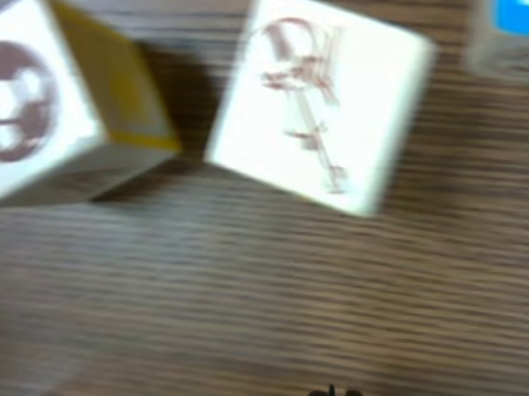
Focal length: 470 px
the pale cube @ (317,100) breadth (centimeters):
3.1
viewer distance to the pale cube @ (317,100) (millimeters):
75
